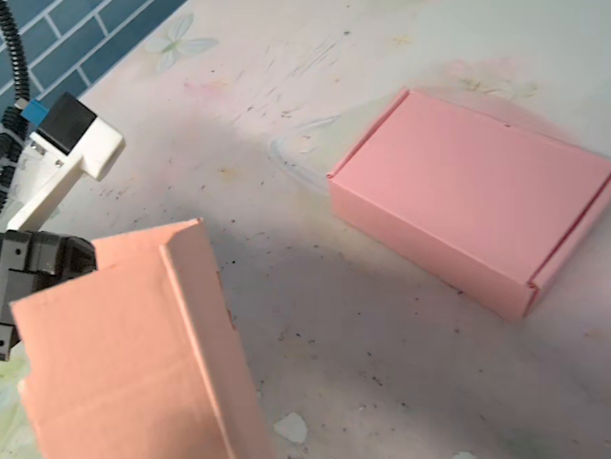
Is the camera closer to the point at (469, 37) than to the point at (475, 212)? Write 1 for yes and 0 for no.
0
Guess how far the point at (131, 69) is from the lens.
59.3cm
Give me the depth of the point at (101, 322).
10.4cm
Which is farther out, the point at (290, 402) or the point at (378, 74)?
the point at (378, 74)
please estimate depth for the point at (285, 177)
43.8cm
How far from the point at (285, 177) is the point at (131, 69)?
31.1cm
